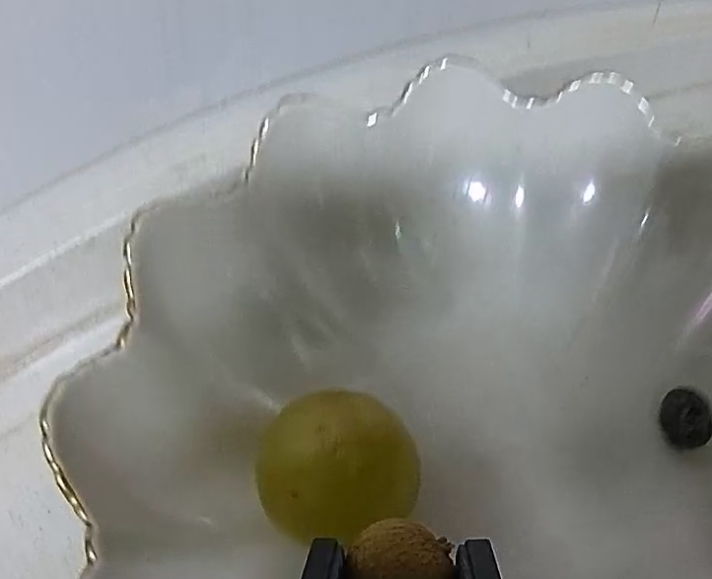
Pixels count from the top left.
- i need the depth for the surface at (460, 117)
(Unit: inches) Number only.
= 8.4
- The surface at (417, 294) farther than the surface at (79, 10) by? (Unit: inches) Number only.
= 2.4
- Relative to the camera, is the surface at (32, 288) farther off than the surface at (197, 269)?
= Yes
